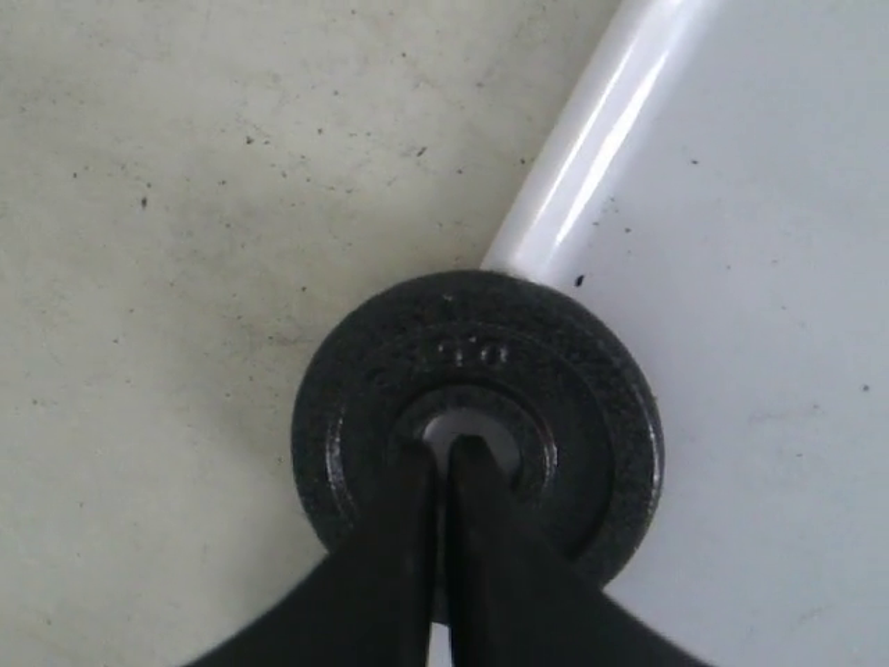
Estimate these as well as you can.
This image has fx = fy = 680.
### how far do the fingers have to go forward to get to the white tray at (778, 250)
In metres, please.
Something like 0.054 meters.

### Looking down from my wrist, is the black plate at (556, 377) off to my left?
no

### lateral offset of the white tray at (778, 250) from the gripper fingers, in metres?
From here, 0.081 meters right.

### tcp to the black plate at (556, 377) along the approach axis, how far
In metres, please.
The black plate at (556, 377): 0.044 meters.

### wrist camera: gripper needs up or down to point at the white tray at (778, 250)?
Up, toward the white tray at (778, 250).

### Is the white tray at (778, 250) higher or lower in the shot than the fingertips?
The white tray at (778, 250) is higher in the shot.

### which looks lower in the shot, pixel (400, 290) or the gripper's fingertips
The gripper's fingertips are lower in the shot.

